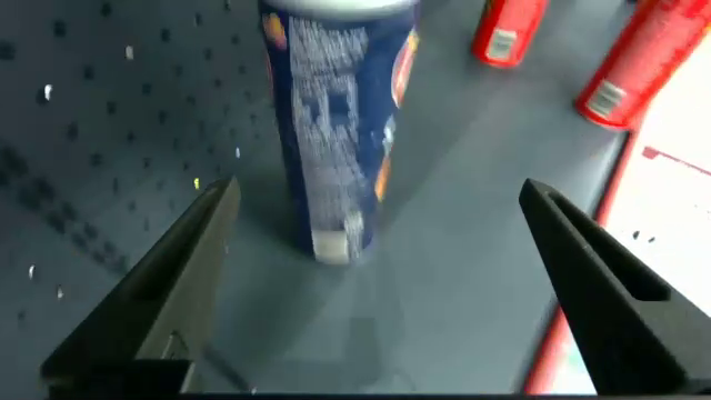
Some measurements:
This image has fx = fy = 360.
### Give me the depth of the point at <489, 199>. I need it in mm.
Depth: 344mm.

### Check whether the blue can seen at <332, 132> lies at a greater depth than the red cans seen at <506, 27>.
no

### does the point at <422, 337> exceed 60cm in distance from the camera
no

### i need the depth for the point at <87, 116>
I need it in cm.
Its depth is about 21.9cm.

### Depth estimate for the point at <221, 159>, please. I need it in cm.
It's roughly 32.5cm from the lens.

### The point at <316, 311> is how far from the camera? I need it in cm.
Somewhere near 27.6cm.

